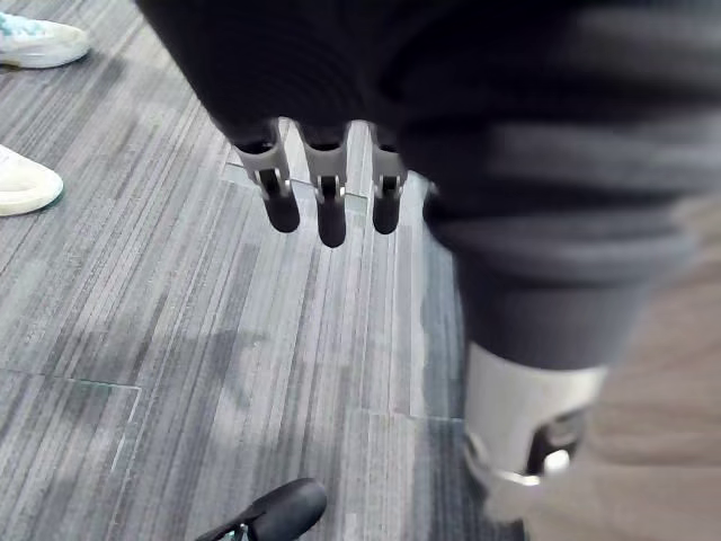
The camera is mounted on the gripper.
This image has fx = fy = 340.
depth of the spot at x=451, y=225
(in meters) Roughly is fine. About 0.06 meters
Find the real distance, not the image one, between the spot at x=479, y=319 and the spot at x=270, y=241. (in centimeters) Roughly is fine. About 60 centimeters
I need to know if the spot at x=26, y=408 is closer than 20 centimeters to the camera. Nope
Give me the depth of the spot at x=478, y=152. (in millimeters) About 51 millimeters
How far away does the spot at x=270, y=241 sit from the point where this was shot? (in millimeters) About 623 millimeters
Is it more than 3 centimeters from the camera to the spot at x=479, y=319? Yep
